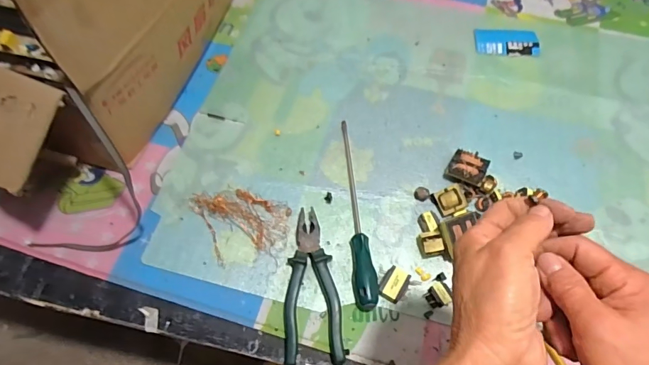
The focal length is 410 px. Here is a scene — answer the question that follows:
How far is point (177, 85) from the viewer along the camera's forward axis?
0.649 metres

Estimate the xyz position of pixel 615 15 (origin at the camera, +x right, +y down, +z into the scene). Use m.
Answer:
(0.538, -0.310, 0.766)

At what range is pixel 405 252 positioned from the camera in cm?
55.8

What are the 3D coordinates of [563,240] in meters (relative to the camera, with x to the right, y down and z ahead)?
(0.164, 0.040, 0.284)

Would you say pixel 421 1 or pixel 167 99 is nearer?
pixel 167 99

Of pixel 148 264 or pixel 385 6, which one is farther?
pixel 385 6

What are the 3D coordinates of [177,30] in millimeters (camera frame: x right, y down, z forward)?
(-207, -214, 585)

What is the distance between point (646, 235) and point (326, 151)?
45.5cm

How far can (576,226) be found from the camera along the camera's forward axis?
28.5 centimetres

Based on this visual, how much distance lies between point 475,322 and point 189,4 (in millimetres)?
568

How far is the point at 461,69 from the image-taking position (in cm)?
70.8

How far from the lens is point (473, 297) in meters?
0.244

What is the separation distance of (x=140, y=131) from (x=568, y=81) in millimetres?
688

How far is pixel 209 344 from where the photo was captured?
0.515m

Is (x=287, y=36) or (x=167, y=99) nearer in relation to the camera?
(x=167, y=99)

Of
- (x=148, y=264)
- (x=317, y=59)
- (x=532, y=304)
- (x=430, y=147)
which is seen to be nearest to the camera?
(x=532, y=304)

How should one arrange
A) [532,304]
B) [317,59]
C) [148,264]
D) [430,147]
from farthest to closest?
[317,59] → [430,147] → [148,264] → [532,304]

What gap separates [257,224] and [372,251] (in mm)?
162

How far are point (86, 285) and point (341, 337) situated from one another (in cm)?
34.2

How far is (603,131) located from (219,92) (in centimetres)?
61.5

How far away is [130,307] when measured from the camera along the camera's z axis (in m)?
0.534

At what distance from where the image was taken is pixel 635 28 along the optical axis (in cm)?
74.8

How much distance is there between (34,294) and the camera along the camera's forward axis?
1.775 feet
